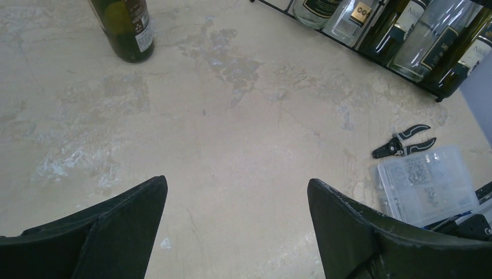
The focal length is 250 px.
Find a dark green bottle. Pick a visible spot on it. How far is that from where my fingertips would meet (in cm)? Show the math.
Where the fingertips would meet: at (236, 182), depth ≈ 14.8 cm
Dark green bottle: at (390, 31), depth ≈ 50.9 cm
Forward = object depth − fingertip depth = 50.9 − 14.8 = 36.1 cm
Right of the fingertips ≈ 29.7 cm
Down from the fingertips ≈ -24.7 cm
Straight-line distance = √(forward² + right² + down²) = √(36.1² + 29.7² + (-24.7)²) = 52.9 cm
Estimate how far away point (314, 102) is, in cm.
52.8
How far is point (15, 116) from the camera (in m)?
0.397
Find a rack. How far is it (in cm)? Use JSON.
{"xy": [353, 49], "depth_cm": 56.4}
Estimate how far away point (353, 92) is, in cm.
55.7
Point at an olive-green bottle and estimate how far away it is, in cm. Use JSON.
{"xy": [460, 61], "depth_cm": 51.7}
